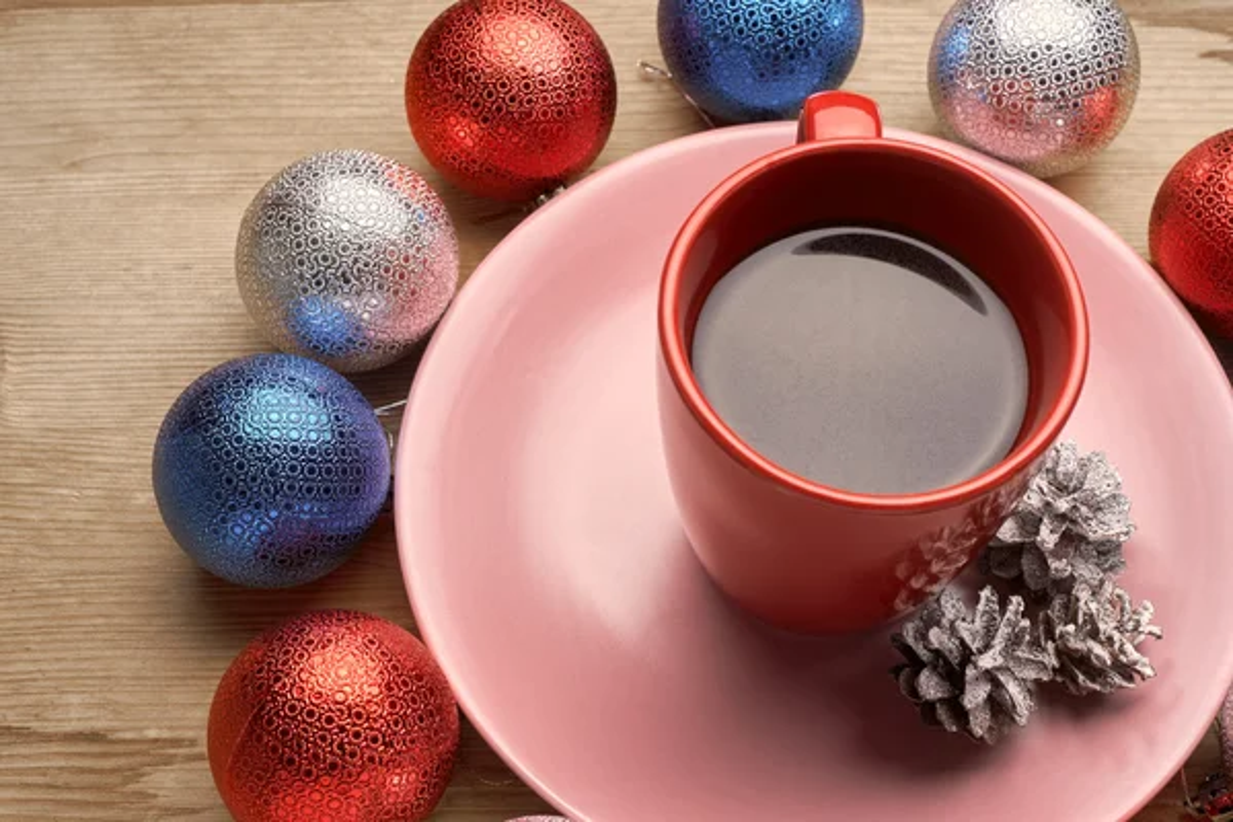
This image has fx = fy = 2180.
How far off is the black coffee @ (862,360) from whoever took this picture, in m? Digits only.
0.483

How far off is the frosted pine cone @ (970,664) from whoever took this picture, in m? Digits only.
0.477

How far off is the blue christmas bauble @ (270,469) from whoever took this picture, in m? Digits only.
0.512

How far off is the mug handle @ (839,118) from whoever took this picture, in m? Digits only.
0.471

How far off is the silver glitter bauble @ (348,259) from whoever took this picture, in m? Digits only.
0.537

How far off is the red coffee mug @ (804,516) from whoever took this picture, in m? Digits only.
0.437

